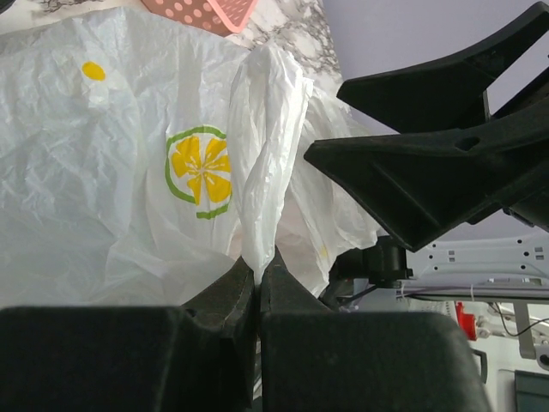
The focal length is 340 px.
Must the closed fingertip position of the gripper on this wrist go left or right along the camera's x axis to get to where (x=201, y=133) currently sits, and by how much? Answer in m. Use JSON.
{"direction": "left", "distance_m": 0.040}

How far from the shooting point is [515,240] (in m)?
0.452

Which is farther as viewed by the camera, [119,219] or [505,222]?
[505,222]

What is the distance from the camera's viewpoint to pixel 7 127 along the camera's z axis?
0.642 feet

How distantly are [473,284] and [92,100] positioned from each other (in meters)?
0.874

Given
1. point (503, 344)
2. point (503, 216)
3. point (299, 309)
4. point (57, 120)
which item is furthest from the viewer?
point (503, 344)

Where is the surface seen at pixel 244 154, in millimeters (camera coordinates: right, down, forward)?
(-11, -18, 111)

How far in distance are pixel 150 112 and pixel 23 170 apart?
0.277 ft

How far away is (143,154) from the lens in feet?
0.678

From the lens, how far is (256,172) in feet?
0.354

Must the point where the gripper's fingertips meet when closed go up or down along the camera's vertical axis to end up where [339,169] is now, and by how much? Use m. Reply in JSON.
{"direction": "up", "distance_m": 0.041}

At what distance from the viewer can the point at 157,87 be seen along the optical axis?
0.682 ft

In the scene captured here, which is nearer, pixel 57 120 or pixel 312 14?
pixel 57 120

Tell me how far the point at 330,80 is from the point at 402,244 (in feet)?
2.039

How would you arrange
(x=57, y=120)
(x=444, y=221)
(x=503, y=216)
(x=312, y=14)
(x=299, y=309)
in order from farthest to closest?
(x=503, y=216), (x=312, y=14), (x=57, y=120), (x=444, y=221), (x=299, y=309)

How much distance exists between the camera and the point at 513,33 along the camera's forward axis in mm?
185

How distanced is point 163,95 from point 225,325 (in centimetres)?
18.1

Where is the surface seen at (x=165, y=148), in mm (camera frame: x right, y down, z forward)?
(-68, -38, 206)

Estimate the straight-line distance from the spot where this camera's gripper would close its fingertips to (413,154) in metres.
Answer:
0.083

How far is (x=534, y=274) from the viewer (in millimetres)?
442

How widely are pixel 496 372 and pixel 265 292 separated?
2506 mm

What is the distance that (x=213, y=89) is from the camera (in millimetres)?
209

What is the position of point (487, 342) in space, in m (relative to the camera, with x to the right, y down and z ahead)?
(1.284, 0.808, 2.022)

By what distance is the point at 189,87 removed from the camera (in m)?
0.207

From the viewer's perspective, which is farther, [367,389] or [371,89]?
[371,89]

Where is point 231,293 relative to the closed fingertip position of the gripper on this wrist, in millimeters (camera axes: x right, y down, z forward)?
(-6, 4, -58)

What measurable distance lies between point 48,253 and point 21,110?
0.087 meters
